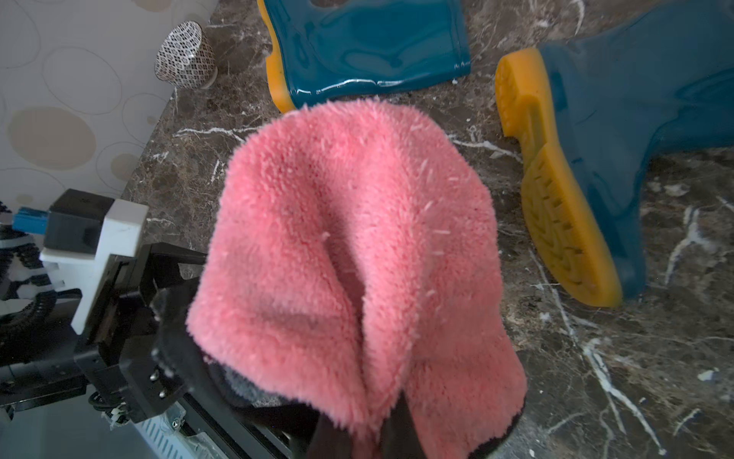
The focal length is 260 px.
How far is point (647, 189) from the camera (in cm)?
24.6
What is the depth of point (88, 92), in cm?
48.3
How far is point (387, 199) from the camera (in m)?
0.07
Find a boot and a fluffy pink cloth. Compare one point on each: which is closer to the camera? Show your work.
Boot: at (365, 46), depth ≈ 35.2 cm
Fluffy pink cloth: at (345, 305), depth ≈ 7.1 cm
Comparison: 7.1 < 35.2
Closer: fluffy pink cloth
